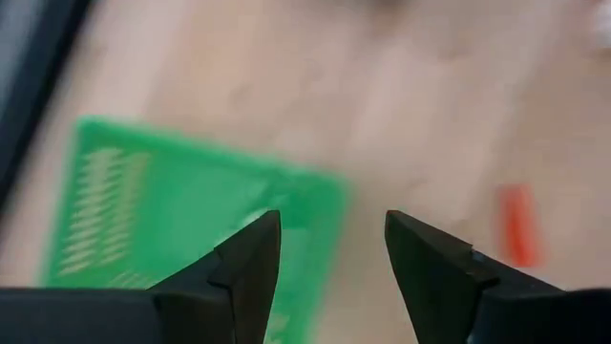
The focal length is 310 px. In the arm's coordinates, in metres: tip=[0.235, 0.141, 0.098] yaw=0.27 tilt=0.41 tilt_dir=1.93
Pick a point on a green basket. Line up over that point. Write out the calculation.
Green basket: at (164, 192)
Spot straight below the gripper: (328, 211)
Offset right in the image ≈ -0.117 m
Offset up in the image ≈ 0.014 m
Image right, in the arm's axes = (cos(yaw), sin(yaw)) = (cos(0.27), sin(0.27)) = (0.964, 0.267)
Image up, in the arm's axes = (-sin(yaw), cos(yaw)) = (-0.267, 0.964)
Move = offset right × image right + offset up × image up = -0.117 × (0.964, 0.267) + 0.014 × (-0.267, 0.964) = (-0.117, -0.018) m
Goal = tip + move = (0.235, 0.141) + (-0.117, -0.018) = (0.118, 0.123) m
Length of the move = √((-0.117)² + (-0.018)²) = 0.118 m
Lined up already (within 0.02 m)? 0.118 ≥ 0.02, so no
